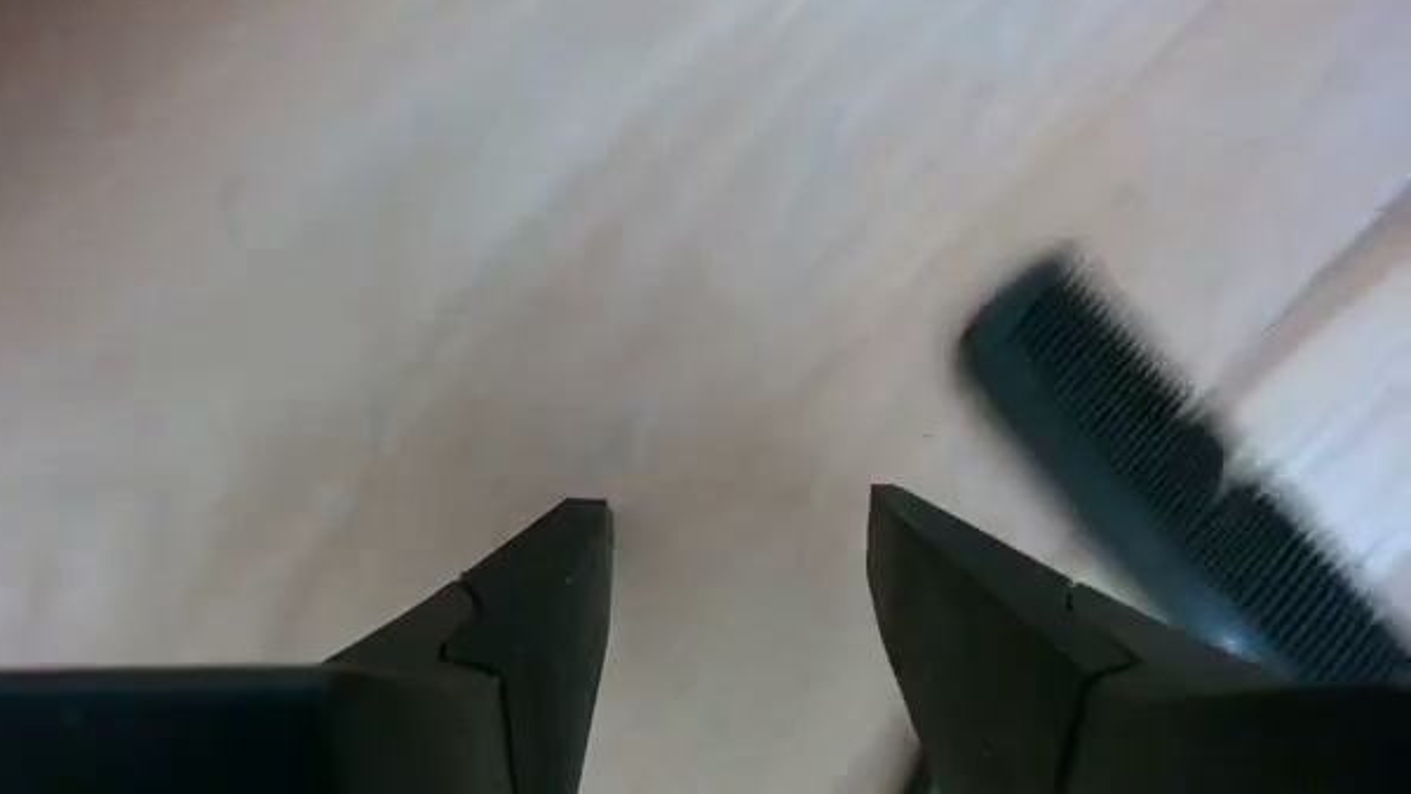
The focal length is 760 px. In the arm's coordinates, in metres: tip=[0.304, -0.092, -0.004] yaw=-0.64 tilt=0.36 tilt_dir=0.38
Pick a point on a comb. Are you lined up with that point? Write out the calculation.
Comb: at (1177, 501)
Going straight down, the gripper lands at: (719, 499)
Gap right in the picture ≈ 0.082 m
Gap up in the picture ≈ -0.003 m
Picture right, in the arm's axes = (cos(yaw), sin(yaw)) = (cos(-0.64), sin(-0.64)) = (0.802, -0.597)
Picture up, in the arm's axes = (-sin(yaw), cos(yaw)) = (0.597, 0.802)
Move = gap right × picture right + gap up × picture up = 0.082 × (0.802, -0.597) + (-0.003) × (0.597, 0.802) = (0.064, -0.051) m
Goal = tip + move = (0.304, -0.092) + (0.064, -0.051) = (0.368, -0.143) m
Length of the move = √(0.064² + (-0.051)²) = 0.082 m
Lined up (within 0.02 m)? 0.082 ≥ 0.02, so no
